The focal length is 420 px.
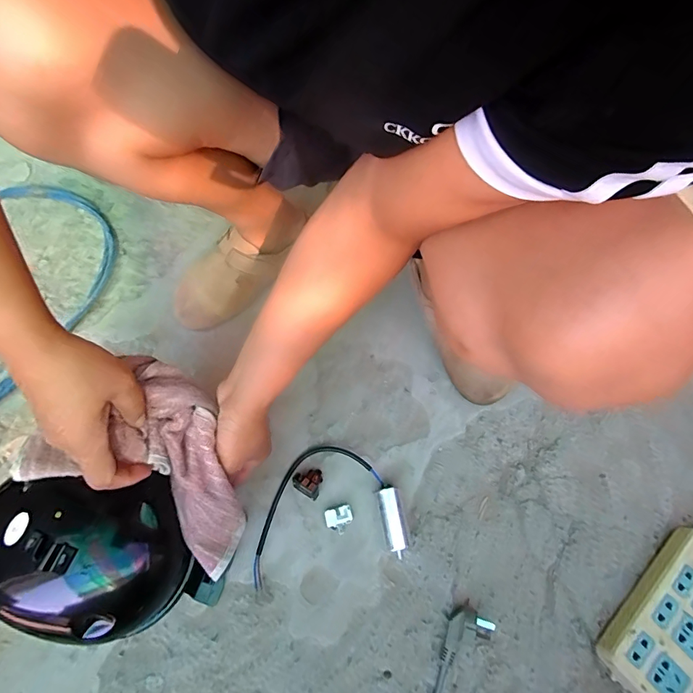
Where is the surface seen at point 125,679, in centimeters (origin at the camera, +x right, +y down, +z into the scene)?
(-23.4, 35.2, 47.0)

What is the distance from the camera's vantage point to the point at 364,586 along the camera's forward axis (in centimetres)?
50.2

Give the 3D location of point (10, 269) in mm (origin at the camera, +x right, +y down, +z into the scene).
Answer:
(-230, -54, 288)

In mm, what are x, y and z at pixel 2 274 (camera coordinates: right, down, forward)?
(-232, -49, 284)

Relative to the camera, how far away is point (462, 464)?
1.834 ft

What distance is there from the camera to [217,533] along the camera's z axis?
39.9 centimetres

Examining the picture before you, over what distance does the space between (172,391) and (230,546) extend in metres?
0.154

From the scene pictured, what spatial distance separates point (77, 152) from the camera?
0.264 m

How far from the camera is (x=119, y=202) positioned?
0.716 metres

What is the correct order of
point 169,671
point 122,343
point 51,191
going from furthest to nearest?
point 51,191 > point 122,343 > point 169,671

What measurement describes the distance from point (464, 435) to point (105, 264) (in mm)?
591

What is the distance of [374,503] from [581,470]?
0.276 m

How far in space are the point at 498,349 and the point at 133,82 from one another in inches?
10.24

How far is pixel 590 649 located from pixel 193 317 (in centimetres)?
62.4

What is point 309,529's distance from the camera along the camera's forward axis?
528 millimetres

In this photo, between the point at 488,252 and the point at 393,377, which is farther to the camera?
the point at 393,377

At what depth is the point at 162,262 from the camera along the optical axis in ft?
2.179

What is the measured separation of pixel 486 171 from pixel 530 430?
1.547 ft

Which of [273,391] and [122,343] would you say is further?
[122,343]

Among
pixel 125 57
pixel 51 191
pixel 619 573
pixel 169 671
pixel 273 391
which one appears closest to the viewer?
pixel 125 57

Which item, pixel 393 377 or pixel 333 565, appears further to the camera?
pixel 393 377

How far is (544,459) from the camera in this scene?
569mm

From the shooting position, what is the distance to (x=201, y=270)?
2.005 feet
